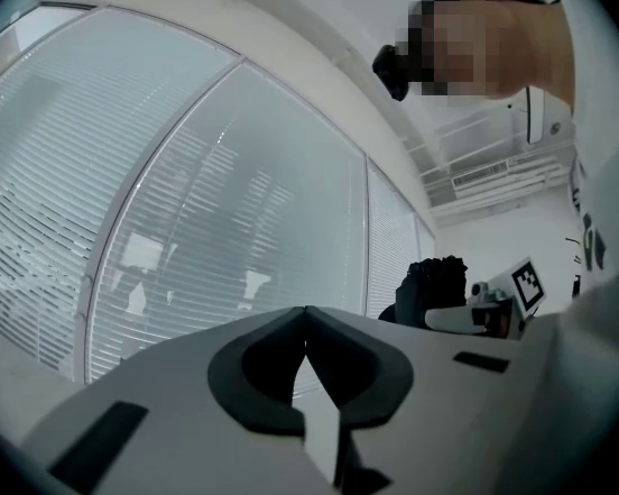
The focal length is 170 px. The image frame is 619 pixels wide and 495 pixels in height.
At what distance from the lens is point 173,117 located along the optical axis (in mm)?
404

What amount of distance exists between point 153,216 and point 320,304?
693mm

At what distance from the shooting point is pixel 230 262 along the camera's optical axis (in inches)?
20.22

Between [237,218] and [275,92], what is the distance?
0.814m

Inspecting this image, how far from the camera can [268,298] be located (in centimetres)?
58.1

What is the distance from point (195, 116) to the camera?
0.459 m

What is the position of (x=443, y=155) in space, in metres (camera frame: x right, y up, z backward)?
(2.234, 1.465, -2.121)

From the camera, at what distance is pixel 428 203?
103.78 inches

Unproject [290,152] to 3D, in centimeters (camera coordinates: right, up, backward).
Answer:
(-9.0, 46.4, -74.3)

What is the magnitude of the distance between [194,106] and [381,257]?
134.3 centimetres

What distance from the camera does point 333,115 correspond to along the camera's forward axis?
3.489ft

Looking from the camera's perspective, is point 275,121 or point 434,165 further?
point 434,165

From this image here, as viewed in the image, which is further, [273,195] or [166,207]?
[273,195]

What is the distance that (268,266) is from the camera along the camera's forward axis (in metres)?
0.600

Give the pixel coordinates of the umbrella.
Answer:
(436, 289)

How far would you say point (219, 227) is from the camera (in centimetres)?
50.2

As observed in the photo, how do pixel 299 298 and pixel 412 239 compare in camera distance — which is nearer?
pixel 299 298

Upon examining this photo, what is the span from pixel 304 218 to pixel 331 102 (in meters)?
1.110
